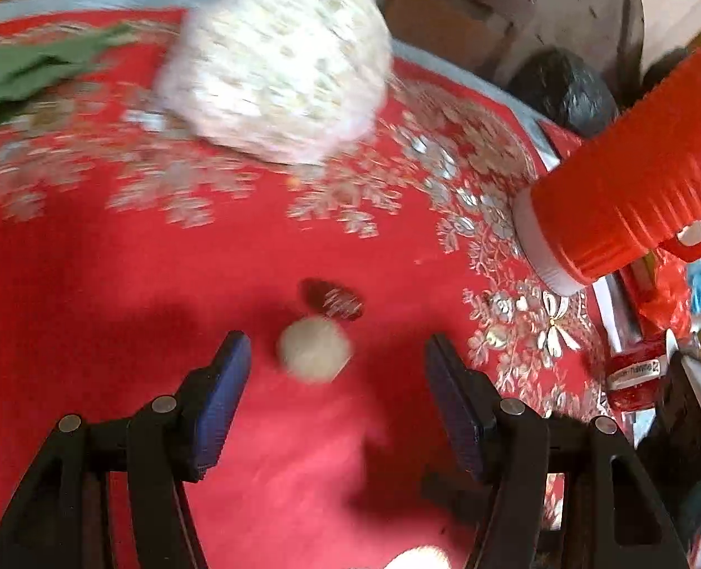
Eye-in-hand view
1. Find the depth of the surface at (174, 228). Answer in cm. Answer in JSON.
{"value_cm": 16.6}
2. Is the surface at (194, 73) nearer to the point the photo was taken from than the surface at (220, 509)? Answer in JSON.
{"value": false}
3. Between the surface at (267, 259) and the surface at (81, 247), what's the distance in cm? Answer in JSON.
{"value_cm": 10.5}
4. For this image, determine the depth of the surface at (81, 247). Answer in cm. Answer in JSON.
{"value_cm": 13.7}
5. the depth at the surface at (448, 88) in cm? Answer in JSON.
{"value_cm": 36.9}
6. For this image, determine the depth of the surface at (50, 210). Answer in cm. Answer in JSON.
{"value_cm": 13.2}
